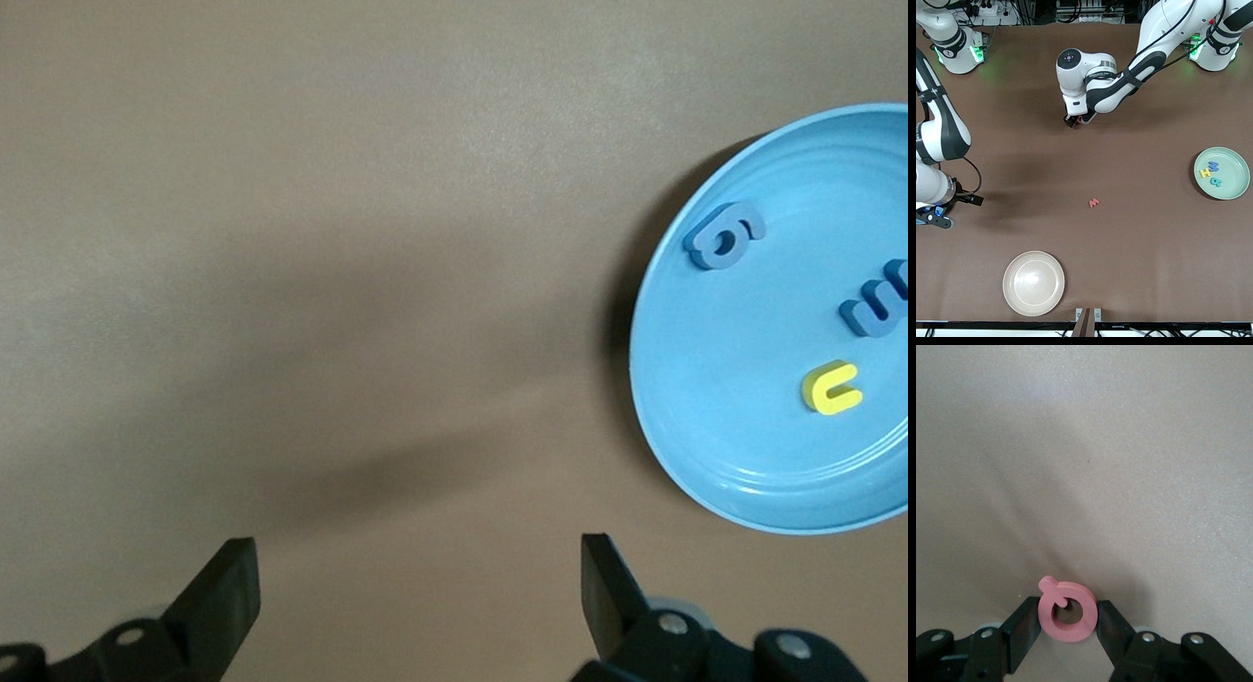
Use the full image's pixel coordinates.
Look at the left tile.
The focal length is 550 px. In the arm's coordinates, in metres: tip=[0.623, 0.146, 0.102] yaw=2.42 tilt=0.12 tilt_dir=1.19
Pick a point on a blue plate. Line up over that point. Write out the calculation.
Blue plate: at (724, 427)
Where the gripper would land: (423, 418)
Gap right in the picture: about 0.150 m
Gap up in the picture: about -0.008 m
Picture right, in the arm's axes = (cos(yaw), sin(yaw)) = (cos(2.42), sin(2.42)) = (-0.751, 0.661)
Picture up, in the arm's axes = (-sin(yaw), cos(yaw)) = (-0.661, -0.751)
Move = gap right * picture right + gap up * picture up = 0.150 * (-0.751, 0.661) + (-0.008) * (-0.661, -0.751) = (-0.107, 0.105) m
New position = tip + move = (0.623, 0.146) + (-0.107, 0.105) = (0.516, 0.251) m
Length of the move = sqrt((-0.107)^2 + 0.105^2) = 0.150 m
Lined up before the move (within 0.02 m)? 0.150 >= 0.02, so no
